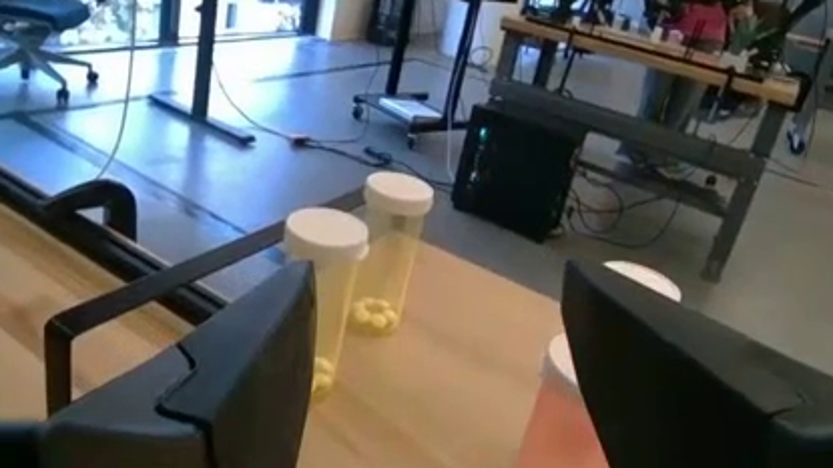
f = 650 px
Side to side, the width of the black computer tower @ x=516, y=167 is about 46.5 centimetres.
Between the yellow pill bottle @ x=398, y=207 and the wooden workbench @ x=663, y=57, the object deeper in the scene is the wooden workbench.
